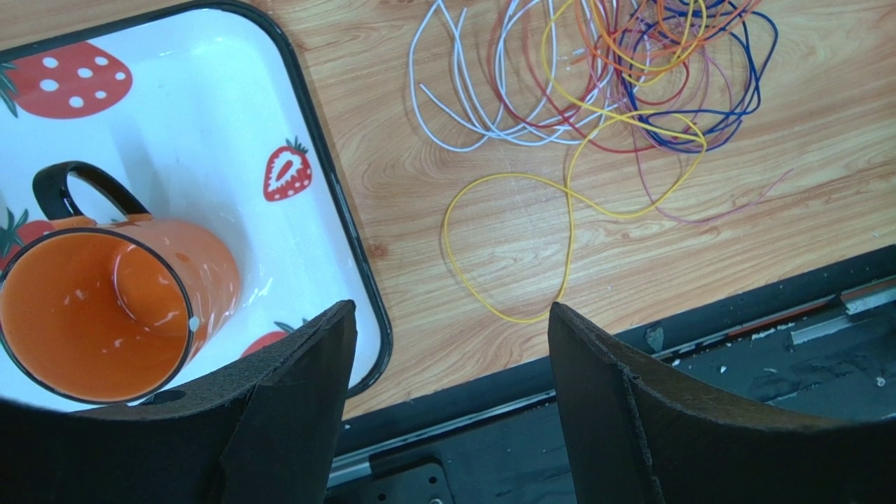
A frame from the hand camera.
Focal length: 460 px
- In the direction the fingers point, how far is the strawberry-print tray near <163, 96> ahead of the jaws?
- about 174 mm
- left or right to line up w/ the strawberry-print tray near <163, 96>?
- left
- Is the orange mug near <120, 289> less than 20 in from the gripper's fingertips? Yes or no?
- yes
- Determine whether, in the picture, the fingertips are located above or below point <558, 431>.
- above
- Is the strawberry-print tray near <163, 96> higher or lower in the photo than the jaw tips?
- higher
